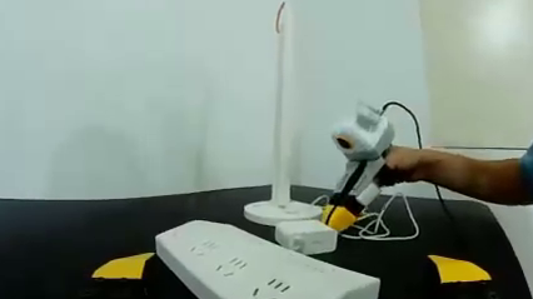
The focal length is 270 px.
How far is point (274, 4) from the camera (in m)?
0.94
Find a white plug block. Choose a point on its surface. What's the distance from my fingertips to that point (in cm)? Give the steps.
Where the fingertips would meet: pixel (283, 238), depth ≈ 12.4 cm
White plug block: pixel (308, 237), depth ≈ 28.7 cm
Ahead = object depth - fingertip depth = 28.7 - 12.4 = 16.3 cm
Right of the fingertips ≈ 2.5 cm
Down from the fingertips ≈ 6.4 cm
Total distance = √(ahead² + right² + down²) = √(16.3² + 2.5² + 6.4²) = 17.7 cm
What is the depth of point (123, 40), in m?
0.49
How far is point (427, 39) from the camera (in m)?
0.71
